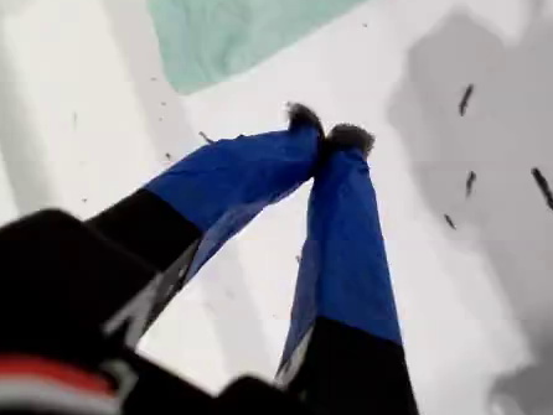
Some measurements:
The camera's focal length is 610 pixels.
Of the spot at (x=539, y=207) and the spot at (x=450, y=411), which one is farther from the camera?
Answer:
spot at (x=450, y=411)
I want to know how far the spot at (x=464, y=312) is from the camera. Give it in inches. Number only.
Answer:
10.0
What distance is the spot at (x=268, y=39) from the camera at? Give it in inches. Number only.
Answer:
10.8
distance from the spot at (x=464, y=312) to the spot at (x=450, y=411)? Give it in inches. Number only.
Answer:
2.0
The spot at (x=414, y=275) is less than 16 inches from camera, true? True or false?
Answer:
true
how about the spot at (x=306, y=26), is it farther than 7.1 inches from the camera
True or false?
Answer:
true
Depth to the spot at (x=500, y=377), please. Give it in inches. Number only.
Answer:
9.9
